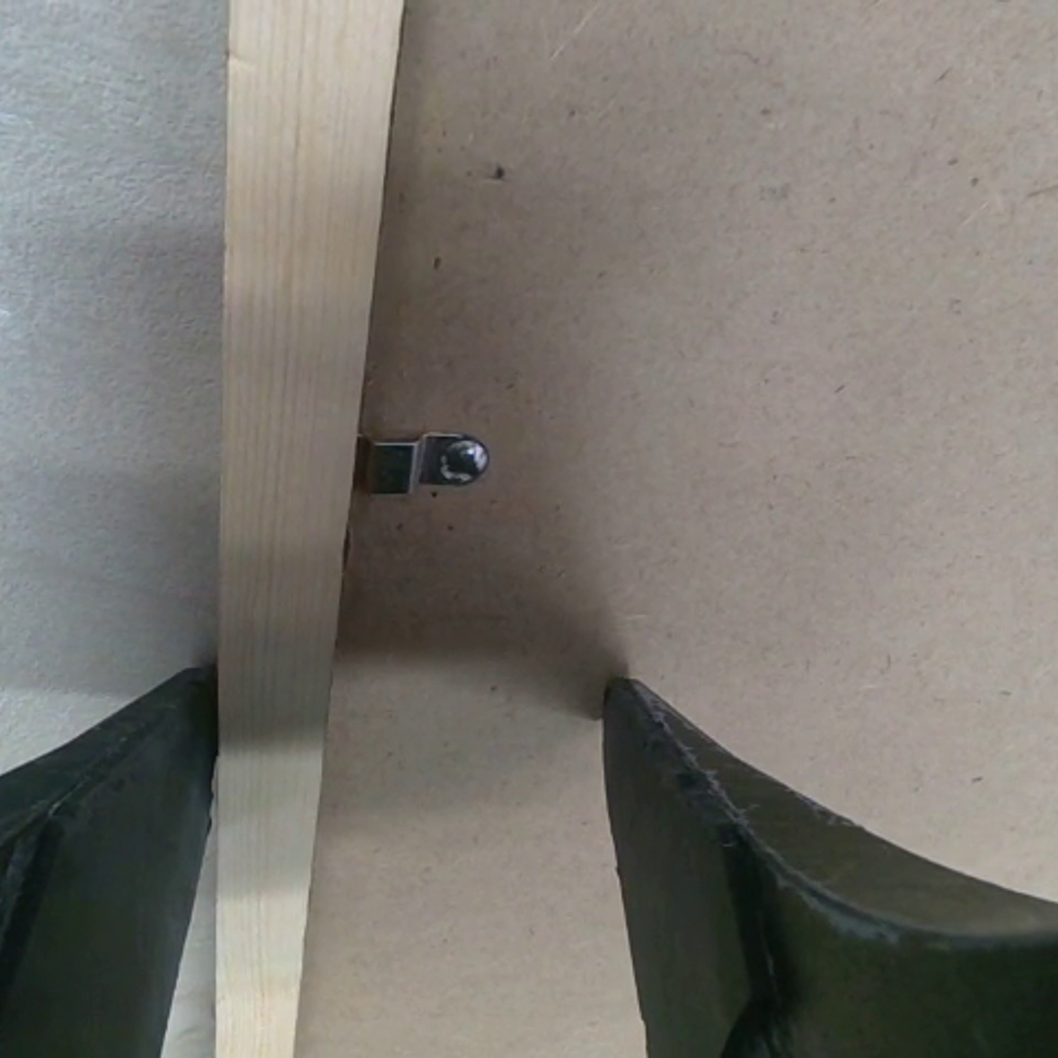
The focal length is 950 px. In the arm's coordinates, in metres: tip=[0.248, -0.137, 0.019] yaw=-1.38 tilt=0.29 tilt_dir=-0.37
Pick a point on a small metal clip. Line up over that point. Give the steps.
Small metal clip: at (439, 461)
Spot straight below the gripper: (413, 692)
Error right in the image: about 0.005 m
Error up in the image: about 0.040 m
Image right, in the arm's axes = (cos(yaw), sin(yaw)) = (cos(-1.38), sin(-1.38)) = (0.190, -0.982)
Image up, in the arm's axes = (-sin(yaw), cos(yaw)) = (0.982, 0.190)
Move = error right * image right + error up * image up = 0.005 * (0.190, -0.982) + 0.040 * (0.982, 0.190) = (0.040, 0.003) m
Target = tip + move = (0.248, -0.137) + (0.040, 0.003) = (0.288, -0.134) m
Length of the move = sqrt(0.040^2 + 0.003^2) = 0.040 m
Lined up before moving (within 0.02 m)? 0.040 >= 0.02, so no
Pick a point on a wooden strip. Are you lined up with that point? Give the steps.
Wooden strip: at (309, 45)
Spot straight below the gripper: (413, 692)
Error right in the image: about -0.009 m
Error up in the image: about 0.090 m
Image right, in the arm's axes = (cos(yaw), sin(yaw)) = (cos(-1.38), sin(-1.38)) = (0.190, -0.982)
Image up, in the arm's axes = (-sin(yaw), cos(yaw)) = (0.982, 0.190)
Move = error right * image right + error up * image up = -0.009 * (0.190, -0.982) + 0.090 * (0.982, 0.190) = (0.087, 0.026) m
Target = tip + move = (0.248, -0.137) + (0.087, 0.026) = (0.335, -0.111) m
Length of the move = sqrt(0.087^2 + 0.026^2) = 0.091 m
Lined up (within 0.02 m)? 0.091 >= 0.02, so no
